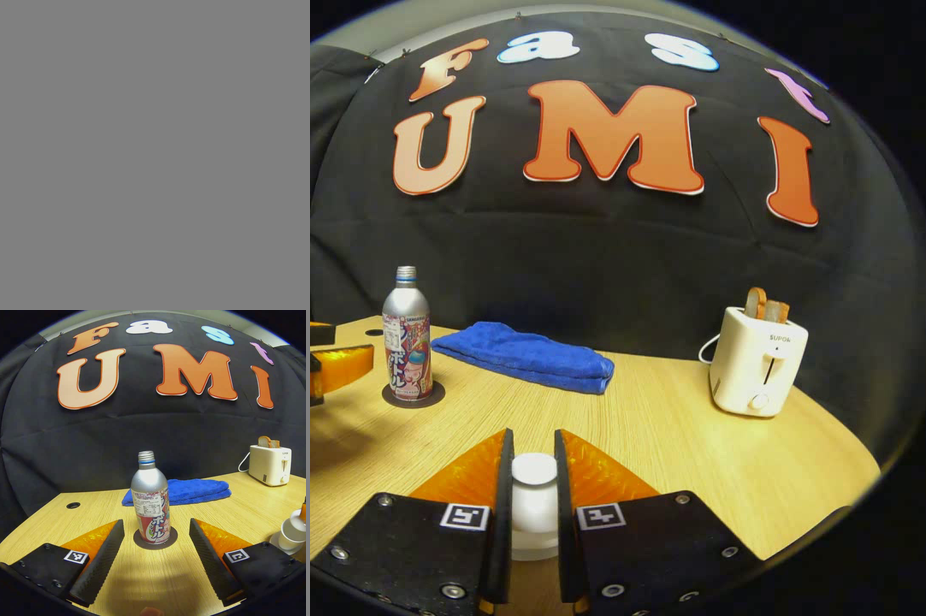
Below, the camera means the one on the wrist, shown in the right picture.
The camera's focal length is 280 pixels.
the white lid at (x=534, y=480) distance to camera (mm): 93
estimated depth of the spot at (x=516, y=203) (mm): 518
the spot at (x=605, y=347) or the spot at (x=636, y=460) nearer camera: spot at (x=636, y=460)
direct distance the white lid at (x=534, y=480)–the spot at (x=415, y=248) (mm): 688
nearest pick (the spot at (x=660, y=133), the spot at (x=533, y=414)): spot at (x=533, y=414)
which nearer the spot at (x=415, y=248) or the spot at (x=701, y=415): spot at (x=701, y=415)
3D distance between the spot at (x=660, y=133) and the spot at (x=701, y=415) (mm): 586
